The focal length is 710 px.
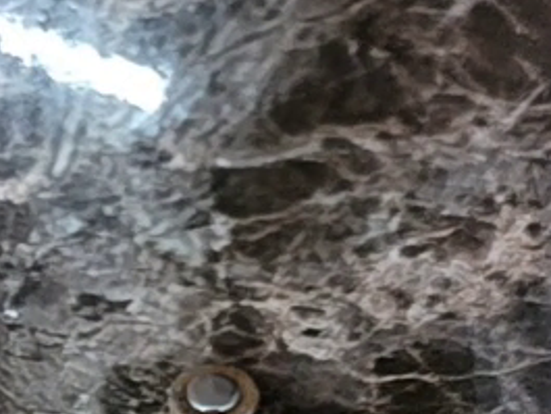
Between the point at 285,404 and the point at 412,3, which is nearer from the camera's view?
the point at 412,3

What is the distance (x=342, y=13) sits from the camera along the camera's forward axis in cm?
6.0

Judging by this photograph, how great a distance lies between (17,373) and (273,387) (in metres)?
0.04

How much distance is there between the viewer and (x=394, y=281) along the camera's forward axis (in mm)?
74

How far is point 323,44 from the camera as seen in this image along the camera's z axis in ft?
0.20

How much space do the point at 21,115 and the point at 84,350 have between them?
1.26 inches

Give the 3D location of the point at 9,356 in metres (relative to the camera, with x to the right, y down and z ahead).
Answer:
(-0.035, 0.020, 0.088)

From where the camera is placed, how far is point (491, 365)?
0.08 m

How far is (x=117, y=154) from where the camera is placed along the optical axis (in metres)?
0.07

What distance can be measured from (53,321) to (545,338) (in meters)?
0.06

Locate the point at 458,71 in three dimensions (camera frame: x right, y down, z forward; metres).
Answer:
(0.016, -0.012, 0.061)

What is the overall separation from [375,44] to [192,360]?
0.144ft

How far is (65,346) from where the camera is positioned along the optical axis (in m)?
0.09

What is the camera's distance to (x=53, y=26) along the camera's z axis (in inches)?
2.48

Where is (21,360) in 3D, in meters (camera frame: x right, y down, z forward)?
(-0.033, 0.021, 0.088)

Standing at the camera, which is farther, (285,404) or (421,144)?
(285,404)

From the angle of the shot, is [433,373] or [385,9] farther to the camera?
[433,373]

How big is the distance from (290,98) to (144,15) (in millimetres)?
15

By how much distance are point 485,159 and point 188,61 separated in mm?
29

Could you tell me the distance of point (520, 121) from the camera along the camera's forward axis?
0.206ft

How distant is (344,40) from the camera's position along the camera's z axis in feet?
0.20
